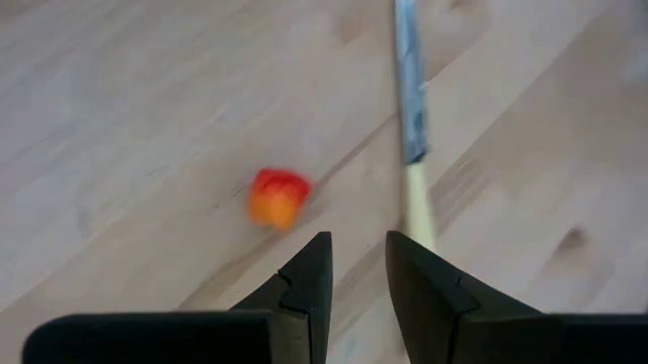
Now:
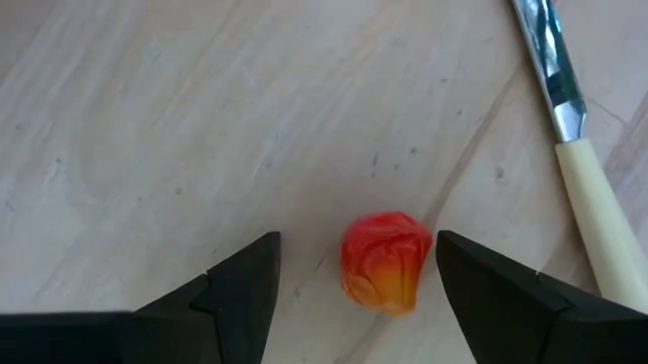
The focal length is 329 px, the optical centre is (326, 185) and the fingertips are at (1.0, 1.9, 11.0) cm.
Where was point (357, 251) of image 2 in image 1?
[262, 183]
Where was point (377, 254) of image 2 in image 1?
[272, 187]
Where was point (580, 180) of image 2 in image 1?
[411, 188]
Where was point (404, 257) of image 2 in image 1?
[291, 193]
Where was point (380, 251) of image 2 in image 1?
[275, 186]
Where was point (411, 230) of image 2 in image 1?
[299, 180]
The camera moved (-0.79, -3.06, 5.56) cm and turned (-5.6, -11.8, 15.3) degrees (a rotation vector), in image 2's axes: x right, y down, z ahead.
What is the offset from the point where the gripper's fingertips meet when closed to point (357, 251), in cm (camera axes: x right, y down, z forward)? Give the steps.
Match in image 1: (262, 183)
Lens distortion: small
Without the rotation = (262, 183) rotated by (5.6, 11.8, -15.3) degrees = (327, 159)
Disparity in y = 159 - 251 = -92 px
Pixels from centre = 159 - 185 = -26 px
Depth = (focal length * move down - pixels from centre * move ahead) / disparity = (329 * (-3.06) - (-26) * 5.56) / (-92) = (-1006.74 - (-144.56)) / (-92) = -862.18 / (-92) = 9.4 cm
Right of the camera = (x - centre x) * depth / focal length = (357 - 326) * 9.4 / 329 = 0.9 cm
Down from the camera = (y - centre y) * depth / focal length = (251 - 185) * 9.4 / 329 = 1.9 cm
From the fingertips = (right, down, depth) - fingertips = (0.9, 1.9, 9.4) - (1.0, 1.9, 11.0) = (-0.1, 0.0, -1.6) cm
Would closing now pinch that exact spot? yes
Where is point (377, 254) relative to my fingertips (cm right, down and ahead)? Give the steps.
Match in image 1: (272, 187)
Lens distortion: small
Without the rotation = (272, 187) rotated by (5.6, 11.8, -15.3) degrees = (338, 160)
Disparity in y = 160 - 254 = -94 px
Pixels from centre = 160 - 185 = -25 px
Depth = (focal length * move down - pixels from centre * move ahead) / disparity = (329 * (-3.06) - (-25) * 5.56) / (-94) = (-1006.74 - (-139)) / (-94) = -867.74 / (-94) = 9.2 cm
Right of the camera = (x - centre x) * depth / focal length = (377 - 326) * 9.2 / 329 = 1.4 cm
Down from the camera = (y - centre y) * depth / focal length = (254 - 185) * 9.2 / 329 = 1.9 cm
From the fingertips = (right, down, depth) - fingertips = (1.4, 1.9, 9.2) - (1.0, 1.9, 11.0) = (0.4, 0.0, -1.8) cm
Would closing now pinch that exact spot? yes
